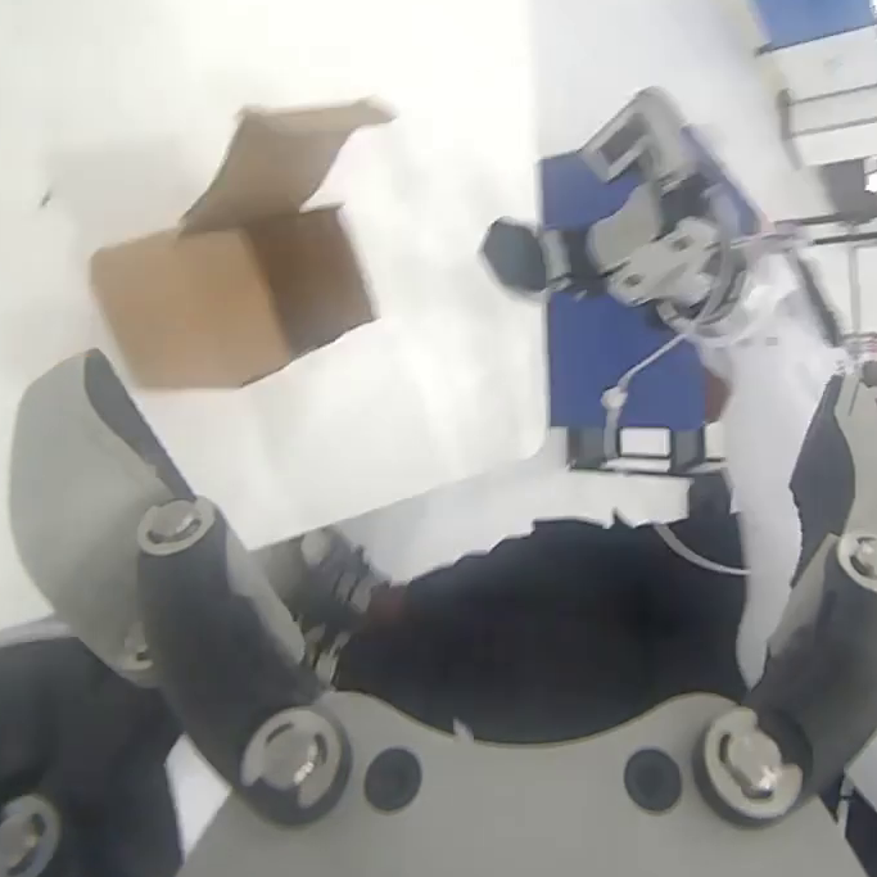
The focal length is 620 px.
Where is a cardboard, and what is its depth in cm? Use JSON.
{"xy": [256, 281], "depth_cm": 30.8}
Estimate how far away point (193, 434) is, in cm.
37.0
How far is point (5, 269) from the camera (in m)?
0.289
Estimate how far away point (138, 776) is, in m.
0.071
